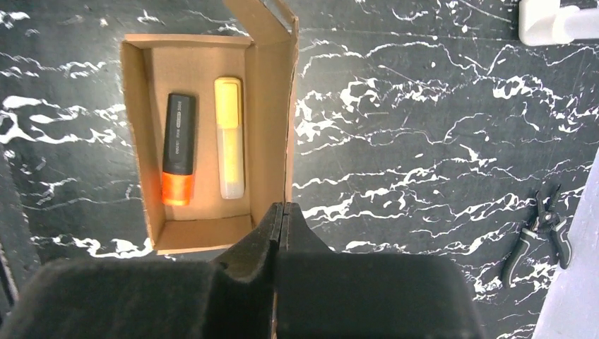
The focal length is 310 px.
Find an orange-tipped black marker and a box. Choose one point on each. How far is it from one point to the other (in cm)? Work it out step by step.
Orange-tipped black marker: at (179, 135), depth ≈ 28.2 cm
Box: at (171, 63), depth ≈ 26.9 cm
Difference in the image plane ≈ 6.3 cm
Depth difference = 28.2 - 26.9 = 1.3 cm
Total distance = √(difference in the image plane² + depth difference²) = √(6.3² + 1.3²) = 6.4 cm
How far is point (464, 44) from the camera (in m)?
0.331
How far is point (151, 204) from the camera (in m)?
0.271
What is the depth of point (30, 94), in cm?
25.5
